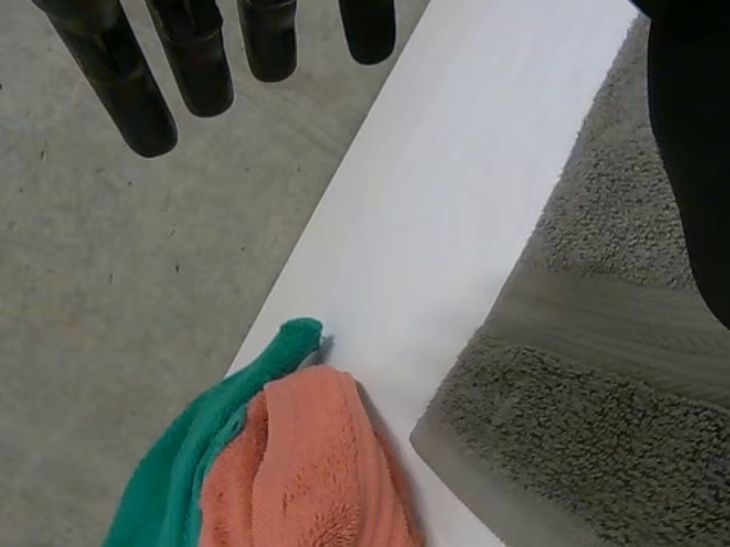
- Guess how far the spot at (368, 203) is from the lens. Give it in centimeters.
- Roughly 54.2 centimeters.
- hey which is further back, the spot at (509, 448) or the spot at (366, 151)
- The spot at (366, 151) is deeper.
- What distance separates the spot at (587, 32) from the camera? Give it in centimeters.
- Close to 36.3 centimeters.
